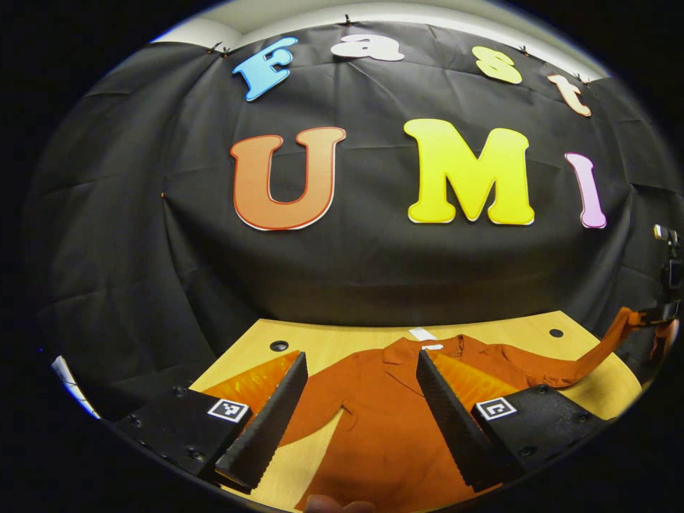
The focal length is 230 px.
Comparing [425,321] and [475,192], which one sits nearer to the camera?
[475,192]

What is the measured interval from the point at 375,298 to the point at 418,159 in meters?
0.422

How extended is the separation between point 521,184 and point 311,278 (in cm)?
63.5

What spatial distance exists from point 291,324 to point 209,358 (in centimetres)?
38.3

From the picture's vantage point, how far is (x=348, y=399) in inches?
13.95

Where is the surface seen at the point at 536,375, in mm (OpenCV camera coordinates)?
(406, 291, 282)

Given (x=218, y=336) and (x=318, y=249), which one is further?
(x=218, y=336)

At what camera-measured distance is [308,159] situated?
525 mm

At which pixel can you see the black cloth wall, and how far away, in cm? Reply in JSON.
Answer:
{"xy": [368, 271], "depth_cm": 56.5}

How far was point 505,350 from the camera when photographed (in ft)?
1.352

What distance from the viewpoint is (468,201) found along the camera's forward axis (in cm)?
47.3

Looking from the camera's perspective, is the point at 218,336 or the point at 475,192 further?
the point at 218,336

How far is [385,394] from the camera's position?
353mm

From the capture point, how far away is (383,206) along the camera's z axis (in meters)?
0.520

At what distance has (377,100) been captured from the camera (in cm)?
46.3

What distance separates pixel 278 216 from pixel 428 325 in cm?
54.6

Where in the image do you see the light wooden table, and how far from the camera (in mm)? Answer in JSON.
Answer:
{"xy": [339, 338], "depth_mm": 590}

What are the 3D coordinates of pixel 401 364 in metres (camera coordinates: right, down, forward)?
(0.126, 0.271, 0.439)

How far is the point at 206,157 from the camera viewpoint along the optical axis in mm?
543
